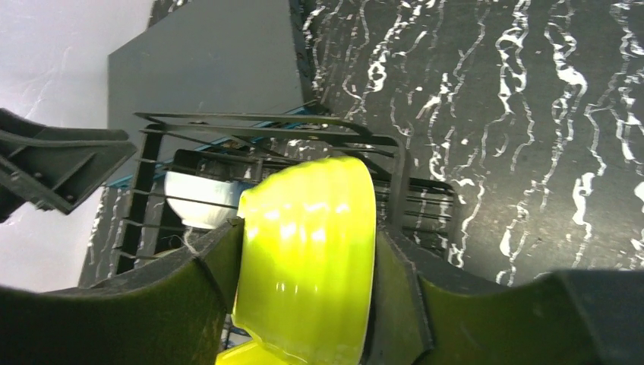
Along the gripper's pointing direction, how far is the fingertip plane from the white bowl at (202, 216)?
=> About 16.2 cm.
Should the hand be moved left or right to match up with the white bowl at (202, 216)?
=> Left.
